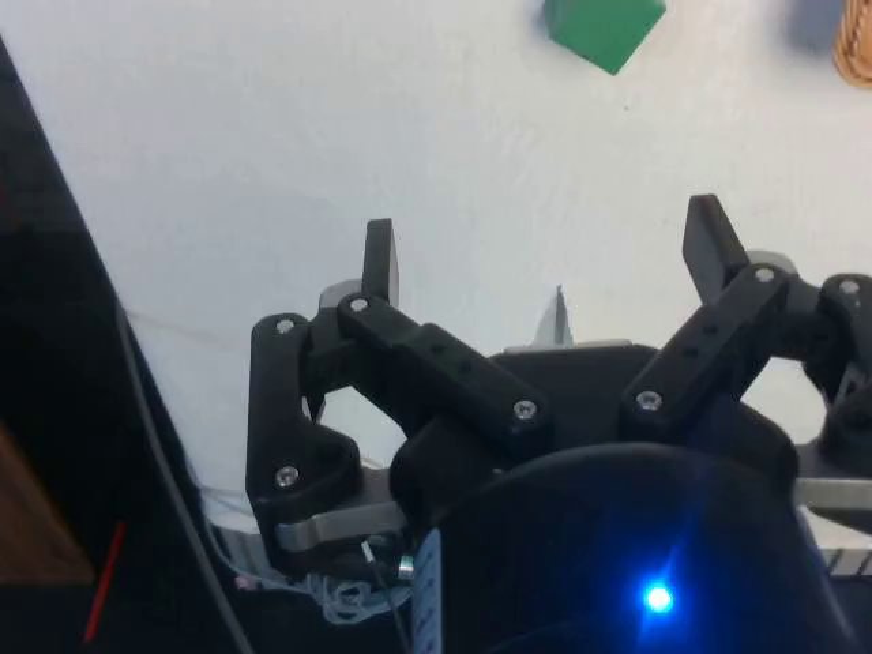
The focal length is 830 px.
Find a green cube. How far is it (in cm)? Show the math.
Position in the image: (604, 30)
Endpoints: (551, 36), (645, 36)
Size in the image = 645 - 551 = 94 px
Real size ~ 5.5 cm
Distance = focal length * real size / size in the image = 830 * 5.5 / 94 = 48.6 cm
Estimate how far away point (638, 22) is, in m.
0.49
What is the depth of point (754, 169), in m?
0.62
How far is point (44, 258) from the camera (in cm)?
127.7
